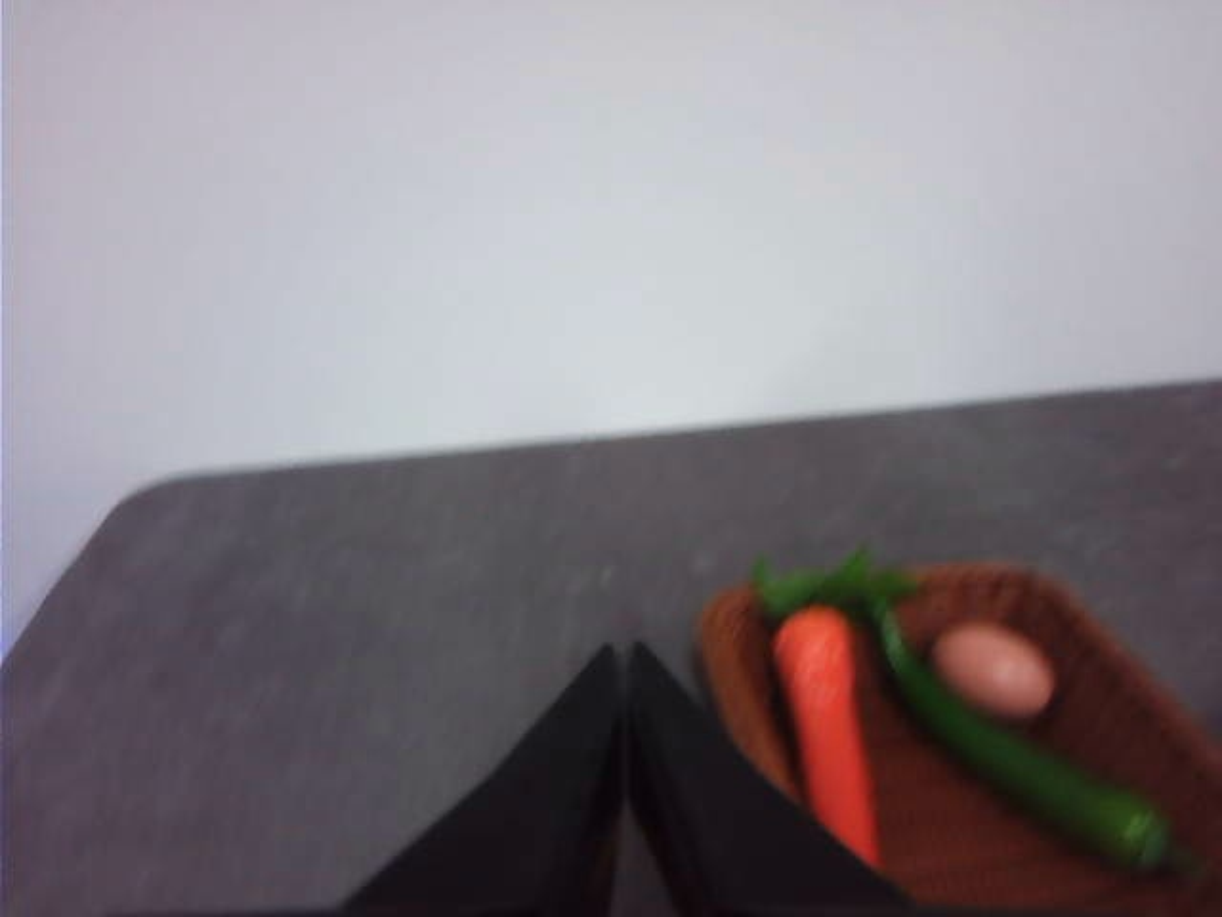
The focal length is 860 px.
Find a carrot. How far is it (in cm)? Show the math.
Pixel: (812, 644)
Endpoints: (797, 742), (859, 734)
Size in pixels = sqrt((859 - 797)**2 + (742 - 734)**2) = 63 px
Physical size ~ 2.9 cm
Depth = focal length * physical size / size in pixels = 860 * 2.9 / 63 = 39.6 cm
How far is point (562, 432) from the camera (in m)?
0.78
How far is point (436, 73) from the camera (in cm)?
63.1
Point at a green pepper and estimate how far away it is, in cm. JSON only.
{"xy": [1093, 810], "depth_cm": 36.5}
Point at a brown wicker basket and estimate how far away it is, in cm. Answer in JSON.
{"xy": [961, 845], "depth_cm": 39.0}
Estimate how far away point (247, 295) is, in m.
0.69
